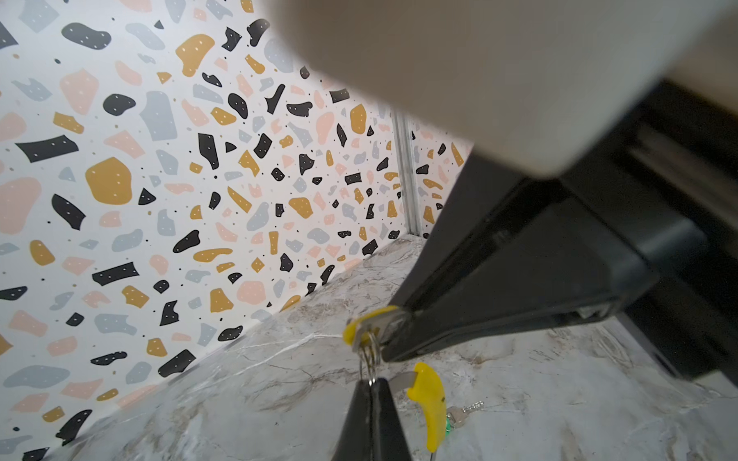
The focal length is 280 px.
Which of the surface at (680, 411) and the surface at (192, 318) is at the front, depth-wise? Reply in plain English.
Looks like the surface at (680, 411).
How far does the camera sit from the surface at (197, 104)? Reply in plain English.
Roughly 48.7 centimetres.
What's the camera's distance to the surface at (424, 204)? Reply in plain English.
About 83.0 centimetres.
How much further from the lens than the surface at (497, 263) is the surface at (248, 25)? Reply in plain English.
45.0 centimetres farther.
